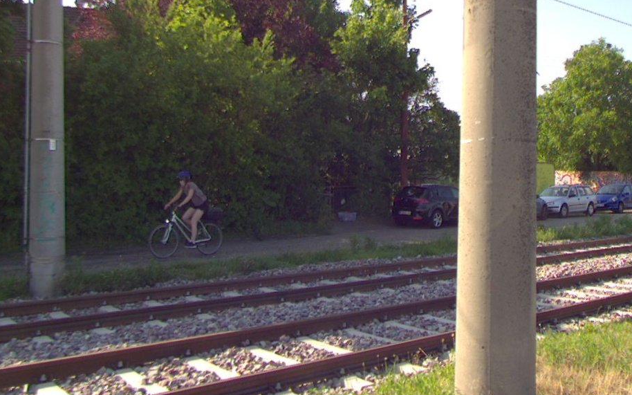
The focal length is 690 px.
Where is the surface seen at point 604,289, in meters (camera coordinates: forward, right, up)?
(10.46, 4.48, -1.37)

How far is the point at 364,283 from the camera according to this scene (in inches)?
417

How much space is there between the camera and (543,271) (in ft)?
39.8

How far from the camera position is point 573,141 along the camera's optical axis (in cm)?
6407

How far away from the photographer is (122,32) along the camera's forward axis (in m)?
18.4

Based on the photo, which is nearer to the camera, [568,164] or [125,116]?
[125,116]

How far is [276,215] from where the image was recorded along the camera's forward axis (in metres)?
21.7

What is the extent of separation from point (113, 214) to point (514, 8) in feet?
49.2

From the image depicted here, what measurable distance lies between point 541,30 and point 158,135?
13.8 metres

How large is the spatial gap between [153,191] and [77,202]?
2.05 metres

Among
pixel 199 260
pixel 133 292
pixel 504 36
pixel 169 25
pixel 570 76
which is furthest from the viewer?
pixel 570 76

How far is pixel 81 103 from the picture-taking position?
56.4ft

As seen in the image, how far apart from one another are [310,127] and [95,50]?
24.1 ft

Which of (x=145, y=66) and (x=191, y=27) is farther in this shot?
(x=191, y=27)

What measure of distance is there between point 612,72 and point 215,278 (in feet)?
173

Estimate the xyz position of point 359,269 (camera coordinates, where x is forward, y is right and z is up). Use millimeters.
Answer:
(12554, 802, -1257)

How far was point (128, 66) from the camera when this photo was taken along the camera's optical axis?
17286 millimetres

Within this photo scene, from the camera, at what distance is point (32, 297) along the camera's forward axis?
1003 centimetres

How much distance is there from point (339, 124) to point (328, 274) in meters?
10.9

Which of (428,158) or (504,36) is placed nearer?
(504,36)

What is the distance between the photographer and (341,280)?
11966mm

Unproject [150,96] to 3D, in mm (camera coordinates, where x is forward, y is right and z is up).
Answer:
(16161, -3840, 2270)

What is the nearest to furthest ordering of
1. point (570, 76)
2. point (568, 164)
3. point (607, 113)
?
point (607, 113) → point (570, 76) → point (568, 164)
